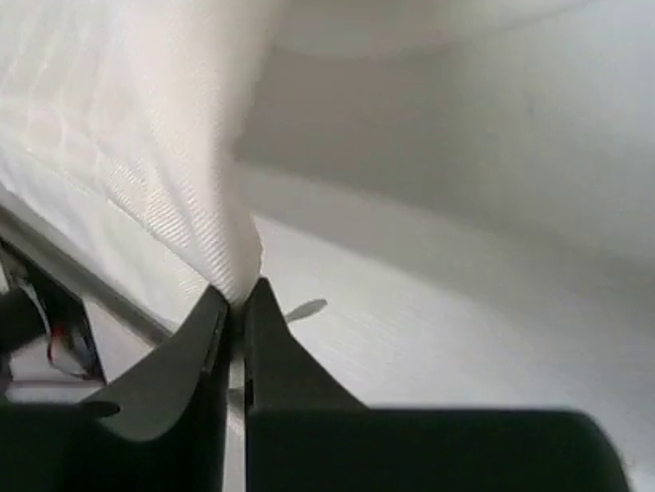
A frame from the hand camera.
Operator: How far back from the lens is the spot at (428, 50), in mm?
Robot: 209 mm
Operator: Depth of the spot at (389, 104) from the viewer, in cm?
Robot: 23 cm
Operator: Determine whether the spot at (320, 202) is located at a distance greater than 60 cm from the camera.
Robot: No
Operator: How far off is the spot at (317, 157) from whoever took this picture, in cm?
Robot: 27 cm
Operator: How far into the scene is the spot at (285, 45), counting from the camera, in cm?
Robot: 25 cm
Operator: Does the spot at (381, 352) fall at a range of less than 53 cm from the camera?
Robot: Yes
